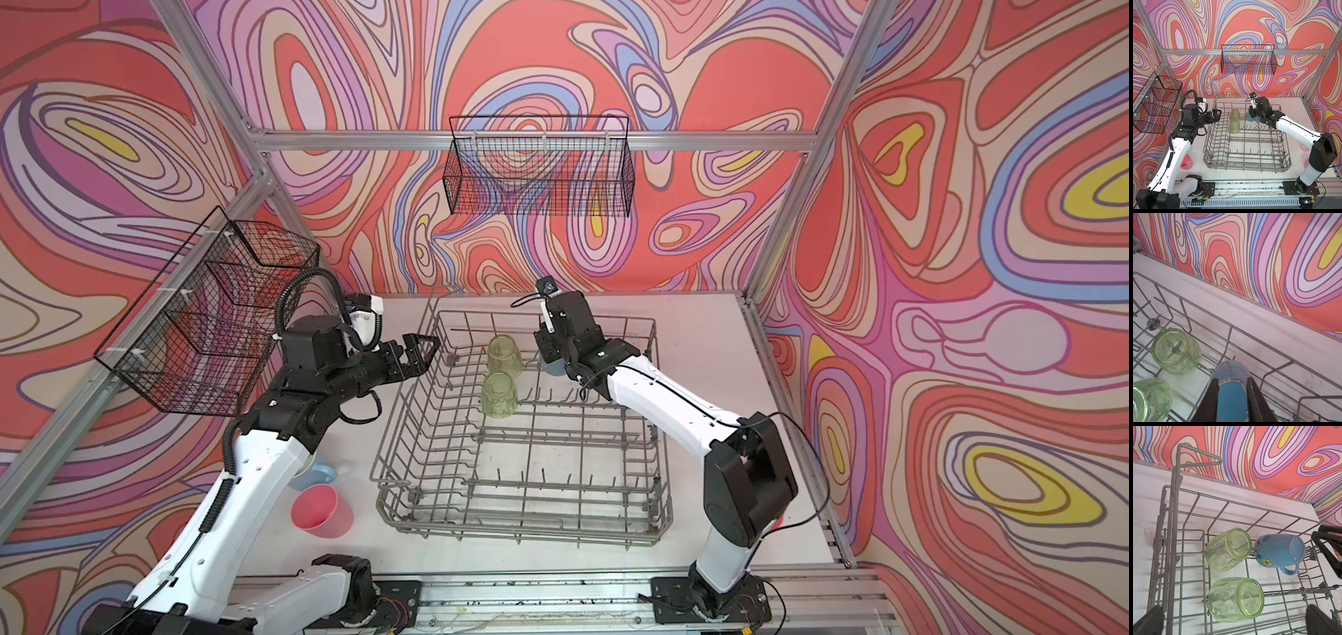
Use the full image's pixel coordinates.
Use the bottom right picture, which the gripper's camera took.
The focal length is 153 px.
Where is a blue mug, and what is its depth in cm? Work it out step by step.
Pixel: (1277, 550)
Edges: (1255, 542), (1303, 559)
Size in the image = √((1303 - 1255)² + (559 - 542)²) = 51 px
True size ≈ 11.7 cm
Distance = focal length · true size / size in the image = 153 · 11.7 / 51 = 35.1 cm
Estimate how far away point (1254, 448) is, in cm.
53.3
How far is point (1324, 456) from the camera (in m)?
0.630
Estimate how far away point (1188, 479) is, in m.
0.508
